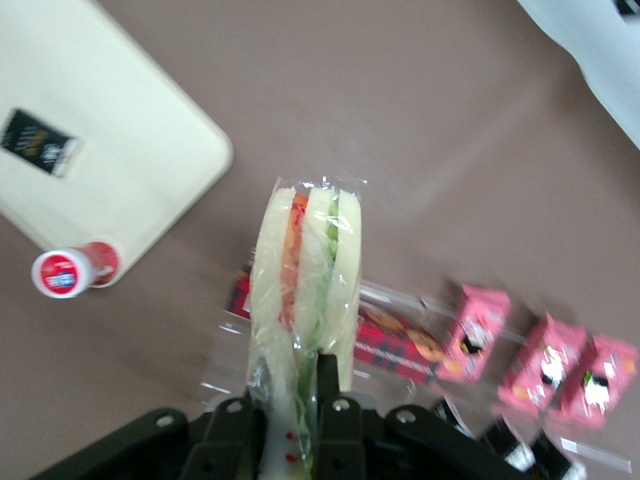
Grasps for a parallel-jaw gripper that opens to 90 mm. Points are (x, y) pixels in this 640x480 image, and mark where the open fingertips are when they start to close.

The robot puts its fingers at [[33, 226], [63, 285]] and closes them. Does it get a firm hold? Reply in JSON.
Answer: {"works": false, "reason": "finger_hits_object"}

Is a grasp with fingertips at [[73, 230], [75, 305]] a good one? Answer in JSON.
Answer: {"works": true}

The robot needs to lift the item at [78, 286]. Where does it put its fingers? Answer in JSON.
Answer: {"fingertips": [[63, 239], [88, 298]]}

